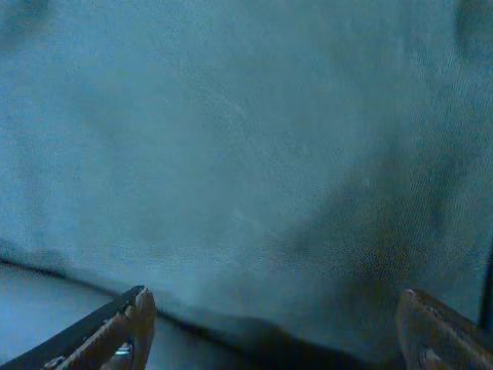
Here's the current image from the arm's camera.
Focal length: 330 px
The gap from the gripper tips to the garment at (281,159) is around 8.1 cm.
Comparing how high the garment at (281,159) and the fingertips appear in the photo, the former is higher.
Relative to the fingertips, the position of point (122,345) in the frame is lower.
